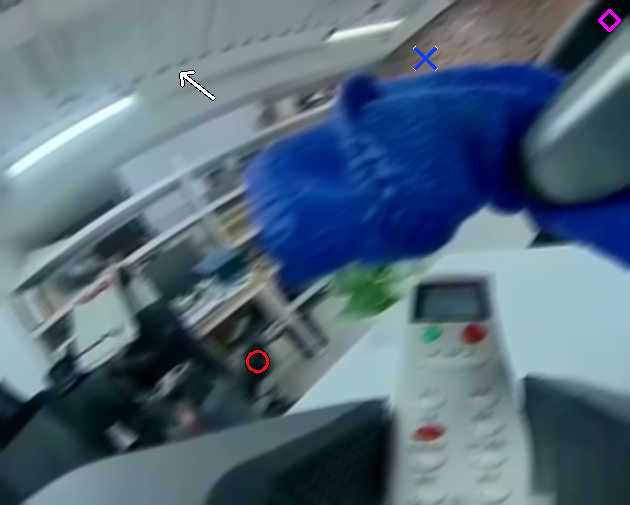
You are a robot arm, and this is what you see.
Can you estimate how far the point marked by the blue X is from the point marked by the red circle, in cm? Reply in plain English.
Just about 478 centimeters.
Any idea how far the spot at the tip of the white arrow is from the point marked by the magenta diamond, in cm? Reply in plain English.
Roughly 398 centimeters.
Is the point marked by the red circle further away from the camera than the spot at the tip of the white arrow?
no
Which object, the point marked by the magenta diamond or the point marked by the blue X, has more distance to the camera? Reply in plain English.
I think the point marked by the blue X.
